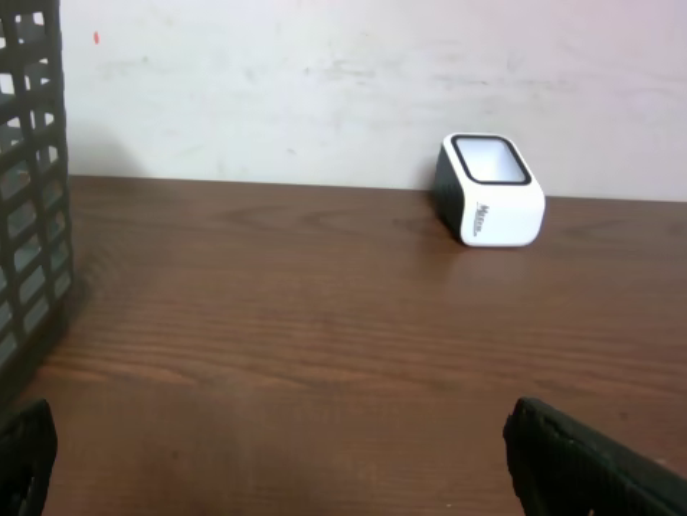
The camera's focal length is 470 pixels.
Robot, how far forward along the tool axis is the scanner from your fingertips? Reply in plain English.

37.1 cm from the fingertips.

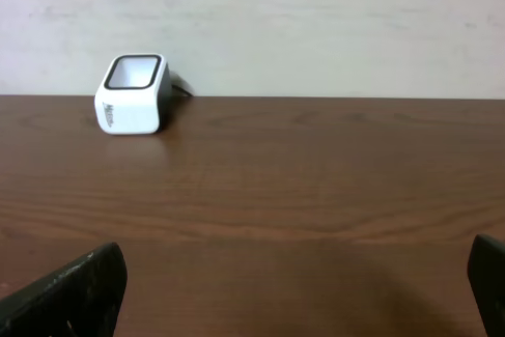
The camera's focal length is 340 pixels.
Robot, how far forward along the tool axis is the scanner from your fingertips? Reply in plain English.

37.3 cm from the fingertips.

